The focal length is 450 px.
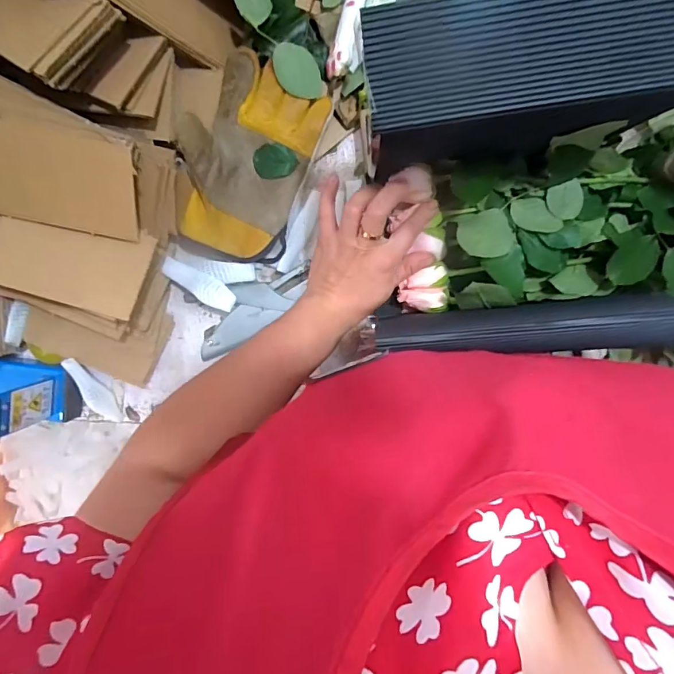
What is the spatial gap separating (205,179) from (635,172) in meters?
0.410

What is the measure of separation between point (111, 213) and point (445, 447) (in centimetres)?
36.9

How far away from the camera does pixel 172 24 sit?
15.72 inches

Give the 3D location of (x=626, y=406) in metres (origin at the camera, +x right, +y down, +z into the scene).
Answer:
(0.115, 0.028, 0.178)

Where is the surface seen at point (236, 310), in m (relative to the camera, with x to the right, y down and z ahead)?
(-0.107, -0.029, 0.480)

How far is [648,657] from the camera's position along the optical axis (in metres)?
0.128

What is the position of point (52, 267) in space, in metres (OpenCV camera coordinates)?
(-0.259, -0.063, 0.407)

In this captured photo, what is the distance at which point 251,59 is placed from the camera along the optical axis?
0.432 m

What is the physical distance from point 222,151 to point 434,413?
0.369m

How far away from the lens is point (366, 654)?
12.3cm

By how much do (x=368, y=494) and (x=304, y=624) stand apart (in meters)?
0.043

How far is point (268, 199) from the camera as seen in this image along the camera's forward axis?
452 millimetres

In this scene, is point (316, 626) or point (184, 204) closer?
point (316, 626)

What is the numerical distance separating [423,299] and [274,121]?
22.7cm

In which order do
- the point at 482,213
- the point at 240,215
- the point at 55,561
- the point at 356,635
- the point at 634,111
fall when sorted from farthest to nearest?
the point at 240,215 > the point at 482,213 > the point at 634,111 > the point at 55,561 > the point at 356,635

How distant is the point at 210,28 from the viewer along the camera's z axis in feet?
1.423

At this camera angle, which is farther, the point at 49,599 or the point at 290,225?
the point at 290,225

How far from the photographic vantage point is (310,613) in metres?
0.133

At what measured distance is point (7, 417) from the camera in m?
0.430

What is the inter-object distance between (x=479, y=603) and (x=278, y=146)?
16.50 inches

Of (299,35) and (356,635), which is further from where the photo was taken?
(299,35)

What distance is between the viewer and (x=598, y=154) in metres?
0.399

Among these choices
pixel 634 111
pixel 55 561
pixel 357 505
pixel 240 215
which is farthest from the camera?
pixel 240 215
